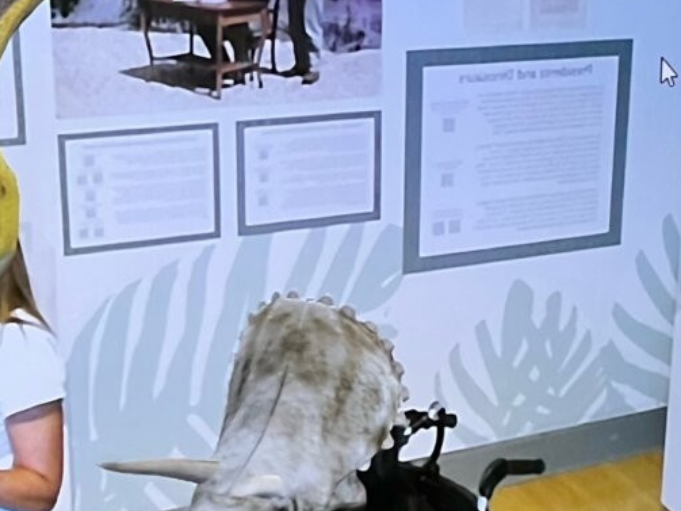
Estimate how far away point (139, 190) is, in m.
3.416
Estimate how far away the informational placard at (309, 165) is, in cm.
358.6
